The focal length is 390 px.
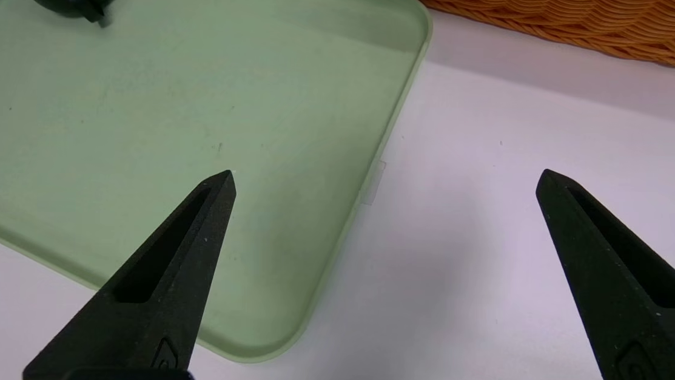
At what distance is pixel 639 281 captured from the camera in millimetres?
79

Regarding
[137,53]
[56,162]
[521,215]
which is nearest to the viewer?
[521,215]

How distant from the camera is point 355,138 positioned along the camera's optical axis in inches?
10.37

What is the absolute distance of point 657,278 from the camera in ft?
0.249

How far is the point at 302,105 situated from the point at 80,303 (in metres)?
0.192

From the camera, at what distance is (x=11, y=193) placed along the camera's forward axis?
287mm

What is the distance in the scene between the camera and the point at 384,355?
212mm

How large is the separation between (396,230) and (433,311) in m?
0.051

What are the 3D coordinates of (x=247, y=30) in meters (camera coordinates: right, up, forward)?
(-0.070, 0.124, 0.312)

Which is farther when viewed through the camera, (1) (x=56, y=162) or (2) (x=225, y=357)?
(1) (x=56, y=162)

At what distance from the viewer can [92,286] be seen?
247 millimetres

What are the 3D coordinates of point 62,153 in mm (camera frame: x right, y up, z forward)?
(-201, 26, 294)

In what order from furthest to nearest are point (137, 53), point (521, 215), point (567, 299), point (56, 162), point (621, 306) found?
point (137, 53), point (56, 162), point (521, 215), point (567, 299), point (621, 306)

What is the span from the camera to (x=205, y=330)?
9.07 inches

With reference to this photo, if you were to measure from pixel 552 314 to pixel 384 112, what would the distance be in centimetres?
15.9

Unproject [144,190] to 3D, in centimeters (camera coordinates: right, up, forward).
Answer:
(-13.2, 0.0, 27.2)

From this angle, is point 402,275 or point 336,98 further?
point 336,98

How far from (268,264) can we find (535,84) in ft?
0.691

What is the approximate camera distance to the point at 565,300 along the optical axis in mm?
208

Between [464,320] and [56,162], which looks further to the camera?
[56,162]

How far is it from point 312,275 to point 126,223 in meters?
0.132

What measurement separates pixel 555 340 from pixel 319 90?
0.213 meters

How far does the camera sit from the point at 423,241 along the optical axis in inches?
9.13
